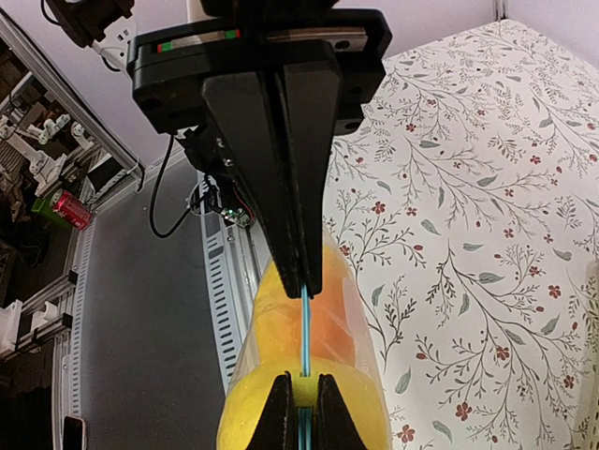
| the spot at pixel (51, 342) distance to camera | 54.7 cm |
| straight-line distance the spot at pixel (446, 236) to the red can at (71, 209) | 80.2 cm |
| the spot at pixel (446, 236) z distance from camera | 36.9 cm |
| point-to-point distance the spot at pixel (248, 141)–the spot at pixel (284, 330) | 7.5 cm |
| line length the spot at pixel (445, 352) to the spot at pixel (359, 262) | 15.4 cm |
